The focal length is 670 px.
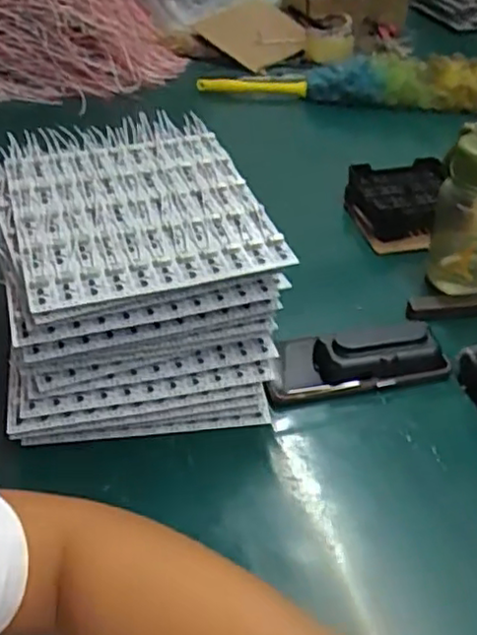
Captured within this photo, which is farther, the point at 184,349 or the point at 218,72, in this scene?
the point at 218,72

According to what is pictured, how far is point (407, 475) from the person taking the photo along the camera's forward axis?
1.637 feet

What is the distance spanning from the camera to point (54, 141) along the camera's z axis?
2.218 ft

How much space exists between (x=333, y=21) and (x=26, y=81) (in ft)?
1.76

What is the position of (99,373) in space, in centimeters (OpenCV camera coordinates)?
(-10.8, 4.4, 52.1)

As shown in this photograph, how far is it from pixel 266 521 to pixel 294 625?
150 millimetres

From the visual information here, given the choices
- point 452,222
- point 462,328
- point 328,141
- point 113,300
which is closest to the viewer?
point 113,300

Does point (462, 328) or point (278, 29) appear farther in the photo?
point (278, 29)

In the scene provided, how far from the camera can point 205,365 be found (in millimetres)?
553

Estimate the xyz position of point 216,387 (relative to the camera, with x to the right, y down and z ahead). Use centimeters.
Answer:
(-1.8, 5.7, 53.7)

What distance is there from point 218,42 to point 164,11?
14.6 cm

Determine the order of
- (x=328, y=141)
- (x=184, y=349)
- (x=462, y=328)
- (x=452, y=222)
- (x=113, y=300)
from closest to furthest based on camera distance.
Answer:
(x=113, y=300), (x=184, y=349), (x=462, y=328), (x=452, y=222), (x=328, y=141)

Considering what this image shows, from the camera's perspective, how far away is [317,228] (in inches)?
54.62

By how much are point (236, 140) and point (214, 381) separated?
0.77 meters

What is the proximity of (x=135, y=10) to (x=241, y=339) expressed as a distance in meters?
0.89

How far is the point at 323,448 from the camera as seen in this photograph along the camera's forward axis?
523 millimetres

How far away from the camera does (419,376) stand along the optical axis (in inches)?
22.80

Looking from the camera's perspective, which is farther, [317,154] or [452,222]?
[317,154]

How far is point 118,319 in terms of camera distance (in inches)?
19.60

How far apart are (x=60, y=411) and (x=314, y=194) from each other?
89.3cm

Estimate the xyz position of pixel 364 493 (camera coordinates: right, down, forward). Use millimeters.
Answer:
(93, 131, 487)

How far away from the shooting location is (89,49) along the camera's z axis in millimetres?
1152

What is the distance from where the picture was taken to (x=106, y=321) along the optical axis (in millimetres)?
496
